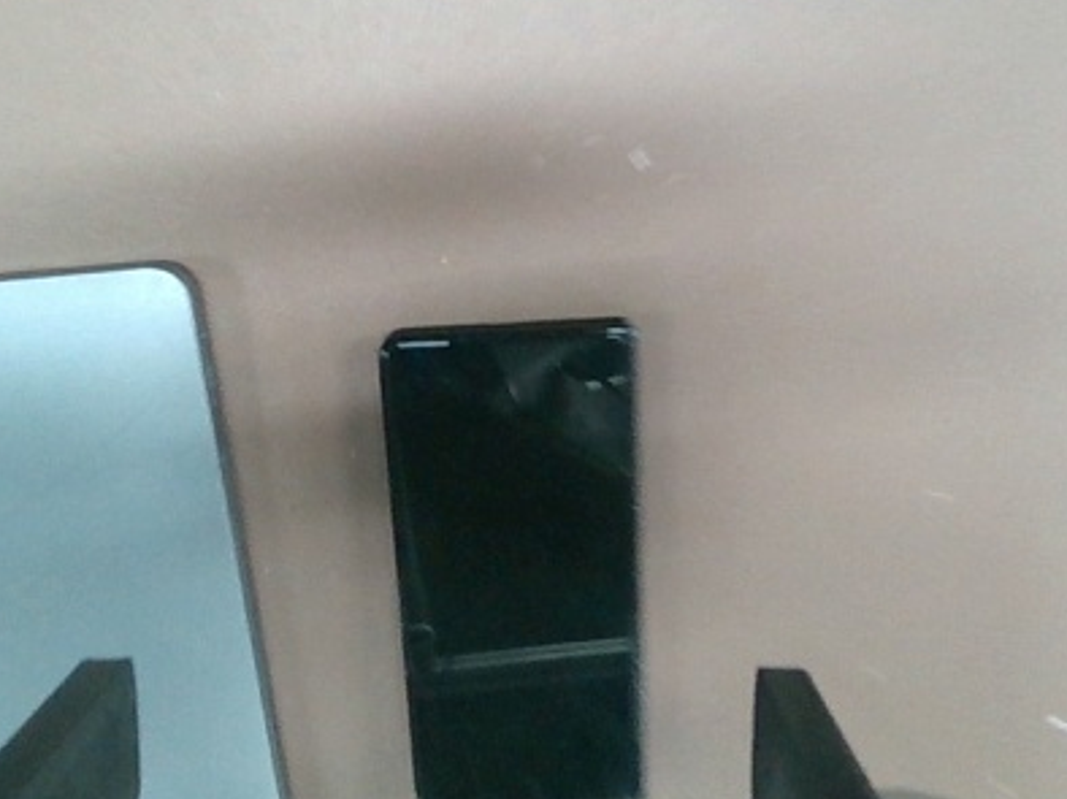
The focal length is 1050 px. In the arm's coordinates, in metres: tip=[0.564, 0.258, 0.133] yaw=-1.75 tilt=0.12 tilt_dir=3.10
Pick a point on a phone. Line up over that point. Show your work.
Phone: pixel (505, 415)
Going straight down, the gripper lands at: (475, 415)
Error right in the image ≈ 0.008 m
Error up in the image ≈ -0.001 m
Image right, in the arm's axes = (cos(yaw), sin(yaw)) = (cos(-1.75), sin(-1.75)) = (-0.178, -0.984)
Image up, in the arm's axes = (-sin(yaw), cos(yaw)) = (0.984, -0.178)
Move = error right · image right + error up · image up = 0.008 · (-0.178, -0.984) + (-0.001) · (0.984, -0.178) = (-0.002, -0.008) m
Target = tip + move = (0.564, 0.258) + (-0.002, -0.008) = (0.562, 0.250) m
Length of the move = √((-0.002)² + (-0.008)²) = 0.008 m
Lined up already (within 0.02 m)? 0.008 < 0.02, so yes
